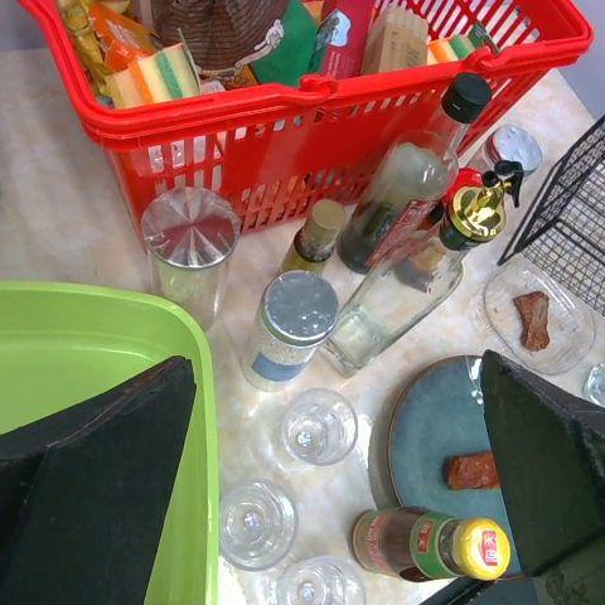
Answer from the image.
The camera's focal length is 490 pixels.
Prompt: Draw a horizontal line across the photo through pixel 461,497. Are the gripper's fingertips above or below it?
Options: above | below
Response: above

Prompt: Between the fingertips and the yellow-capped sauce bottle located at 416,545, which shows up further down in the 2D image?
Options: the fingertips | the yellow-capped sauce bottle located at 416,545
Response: the yellow-capped sauce bottle located at 416,545

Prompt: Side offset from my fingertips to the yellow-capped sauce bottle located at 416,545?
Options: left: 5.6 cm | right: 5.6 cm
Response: right: 5.6 cm

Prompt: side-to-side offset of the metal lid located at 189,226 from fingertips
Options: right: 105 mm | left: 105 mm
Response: left: 105 mm

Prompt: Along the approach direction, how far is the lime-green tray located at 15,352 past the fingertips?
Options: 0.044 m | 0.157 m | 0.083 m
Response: 0.157 m

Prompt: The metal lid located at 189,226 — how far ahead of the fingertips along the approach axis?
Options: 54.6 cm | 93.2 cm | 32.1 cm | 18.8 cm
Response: 18.8 cm

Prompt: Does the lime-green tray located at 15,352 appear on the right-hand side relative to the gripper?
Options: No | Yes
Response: No

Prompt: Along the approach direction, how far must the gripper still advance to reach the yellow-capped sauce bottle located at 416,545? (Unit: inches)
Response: 0.3 in

